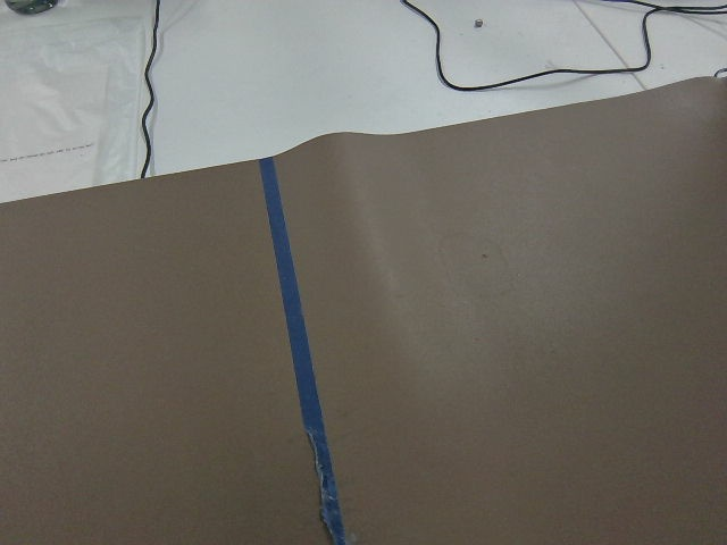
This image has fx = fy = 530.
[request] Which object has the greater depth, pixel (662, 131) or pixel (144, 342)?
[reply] Pixel (662, 131)
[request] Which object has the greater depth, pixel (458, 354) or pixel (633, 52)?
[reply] Pixel (633, 52)
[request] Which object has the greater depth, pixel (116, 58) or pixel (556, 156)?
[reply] Pixel (116, 58)
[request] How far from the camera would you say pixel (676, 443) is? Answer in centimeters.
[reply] 26.3 centimetres
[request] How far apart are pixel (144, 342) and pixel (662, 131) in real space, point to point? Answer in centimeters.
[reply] 37.9 centimetres
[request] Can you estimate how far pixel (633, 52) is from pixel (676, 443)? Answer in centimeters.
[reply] 50.6 centimetres
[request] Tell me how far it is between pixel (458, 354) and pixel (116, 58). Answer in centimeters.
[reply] 54.7 centimetres
